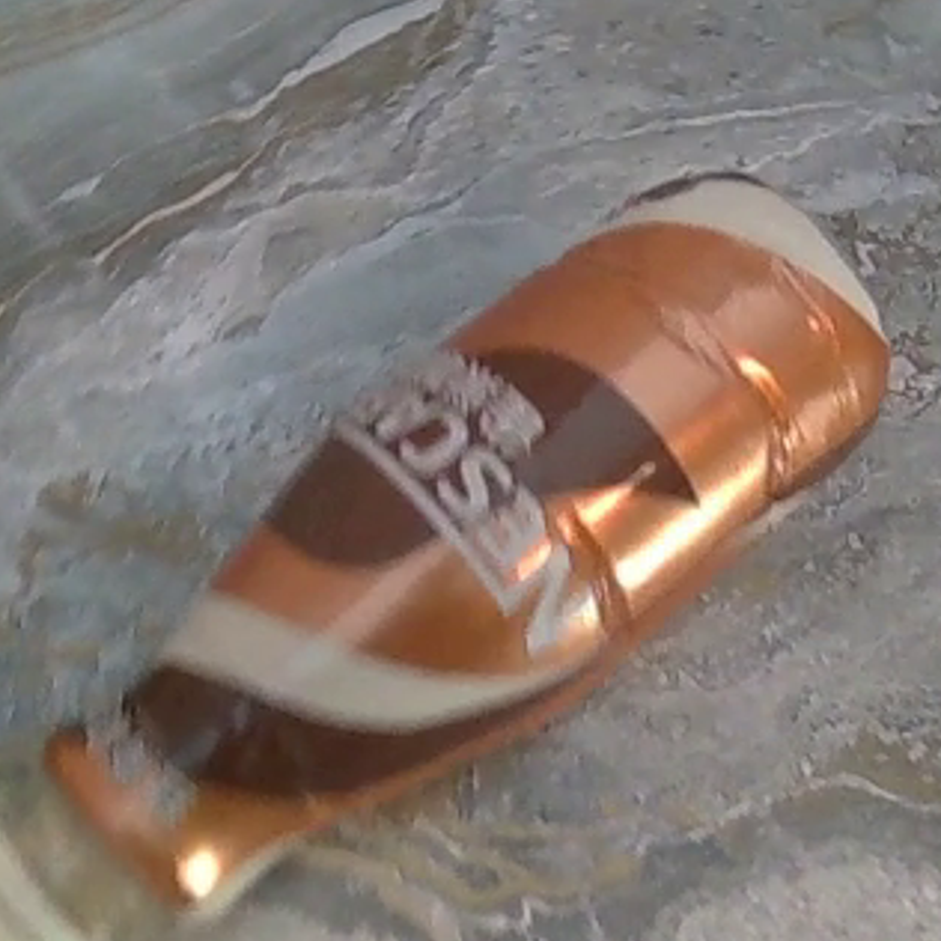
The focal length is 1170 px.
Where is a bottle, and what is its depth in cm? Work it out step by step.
Location: (552, 474)
Opposite edges: (280, 499), (498, 743)
Apparent size = sqrt((498 - 280)^2 + (743 - 499)^2) = 327 px
True size ≈ 4.7 cm
Distance from the camera = focal length * true size / apparent size = 1170 * 4.7 / 327 = 16.8 cm
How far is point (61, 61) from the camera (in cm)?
24.1
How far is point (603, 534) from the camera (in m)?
0.16
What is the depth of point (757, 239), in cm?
17.0
